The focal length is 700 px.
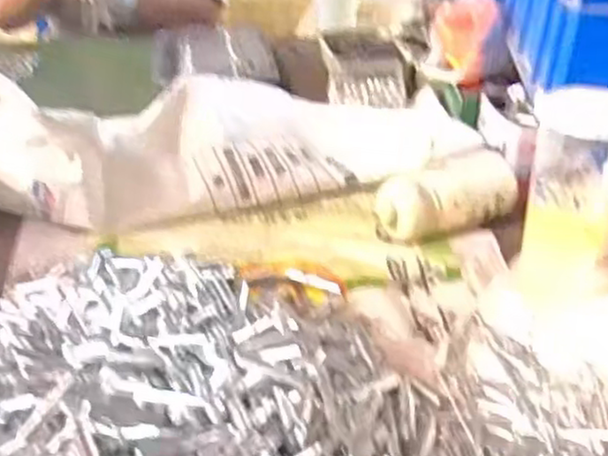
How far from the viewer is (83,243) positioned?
2.418 ft

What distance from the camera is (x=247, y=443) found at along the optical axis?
1.438 ft

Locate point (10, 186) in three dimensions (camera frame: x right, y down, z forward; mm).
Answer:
(-310, -44, 732)

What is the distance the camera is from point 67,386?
460 mm

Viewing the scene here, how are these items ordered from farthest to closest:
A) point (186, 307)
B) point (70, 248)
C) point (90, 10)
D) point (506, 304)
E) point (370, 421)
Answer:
1. point (90, 10)
2. point (70, 248)
3. point (506, 304)
4. point (186, 307)
5. point (370, 421)

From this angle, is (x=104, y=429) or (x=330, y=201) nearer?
(x=104, y=429)

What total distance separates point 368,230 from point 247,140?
0.167 metres

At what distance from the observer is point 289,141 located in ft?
2.714

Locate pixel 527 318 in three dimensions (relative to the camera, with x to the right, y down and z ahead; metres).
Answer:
(0.197, 0.081, 0.629)

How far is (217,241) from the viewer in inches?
28.99

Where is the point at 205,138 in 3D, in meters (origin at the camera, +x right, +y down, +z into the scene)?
(-0.109, -0.098, 0.778)

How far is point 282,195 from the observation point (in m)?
0.787

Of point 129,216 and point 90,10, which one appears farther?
point 90,10

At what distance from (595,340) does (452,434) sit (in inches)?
6.74

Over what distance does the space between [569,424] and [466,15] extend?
0.613 meters

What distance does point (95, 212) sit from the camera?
0.736 metres

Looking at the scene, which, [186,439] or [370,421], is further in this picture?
[370,421]

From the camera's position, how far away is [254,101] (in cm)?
85.6

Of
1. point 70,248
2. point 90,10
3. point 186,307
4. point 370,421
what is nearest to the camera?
point 370,421

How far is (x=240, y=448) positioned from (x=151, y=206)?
0.379 meters

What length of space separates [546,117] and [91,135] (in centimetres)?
42.0

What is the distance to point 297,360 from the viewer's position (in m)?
0.525

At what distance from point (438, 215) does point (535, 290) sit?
12.0cm
